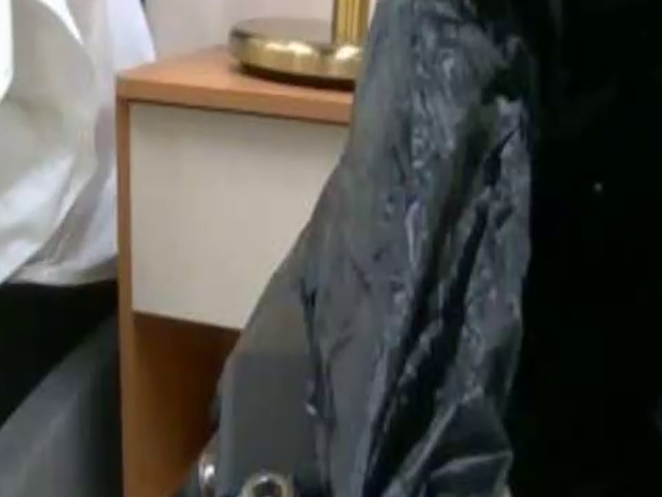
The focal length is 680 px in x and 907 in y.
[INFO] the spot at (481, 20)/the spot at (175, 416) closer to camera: spot at (481, 20)
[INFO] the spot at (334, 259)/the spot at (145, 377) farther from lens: spot at (145, 377)
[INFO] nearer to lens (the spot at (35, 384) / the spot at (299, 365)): spot at (299, 365)
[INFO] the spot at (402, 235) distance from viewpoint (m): 0.108
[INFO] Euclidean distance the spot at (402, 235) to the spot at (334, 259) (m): 0.013
